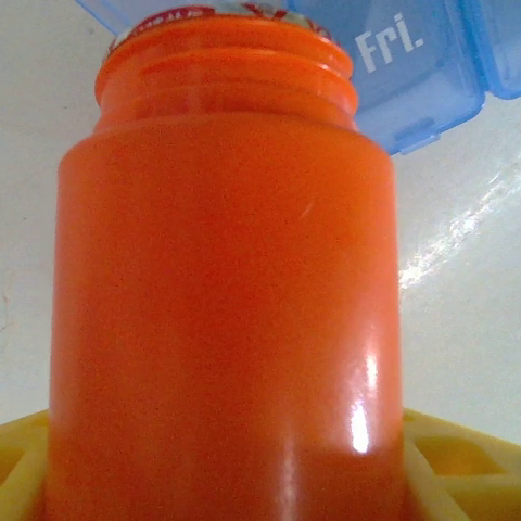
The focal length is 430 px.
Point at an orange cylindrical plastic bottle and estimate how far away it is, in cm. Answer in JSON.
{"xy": [226, 363], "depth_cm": 5.6}
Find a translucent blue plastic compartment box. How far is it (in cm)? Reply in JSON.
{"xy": [428, 56], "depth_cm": 7.9}
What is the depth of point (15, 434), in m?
0.075
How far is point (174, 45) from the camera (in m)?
0.065
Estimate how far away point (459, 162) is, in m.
0.107
